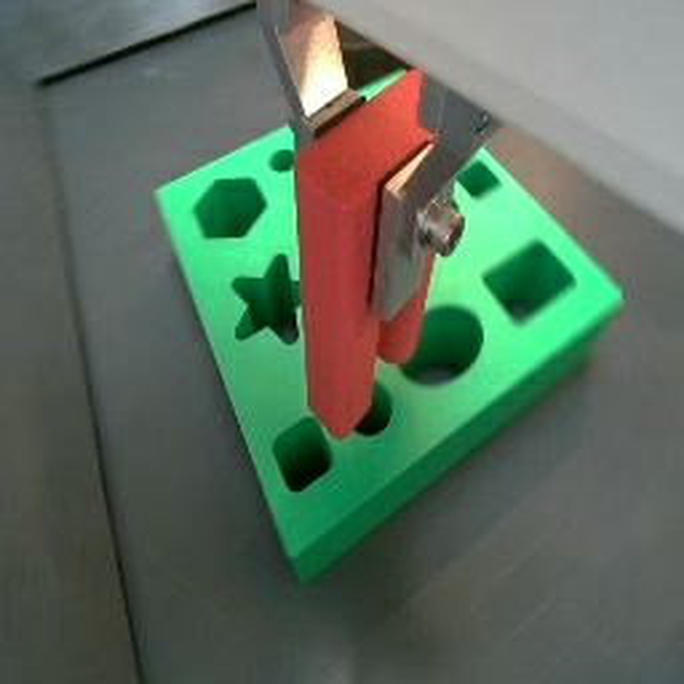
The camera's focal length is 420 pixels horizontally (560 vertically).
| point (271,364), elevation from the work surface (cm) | 5 |
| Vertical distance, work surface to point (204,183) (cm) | 5 |
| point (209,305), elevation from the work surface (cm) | 5 |
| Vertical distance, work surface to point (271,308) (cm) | 2 |
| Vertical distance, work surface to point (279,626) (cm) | 0 |
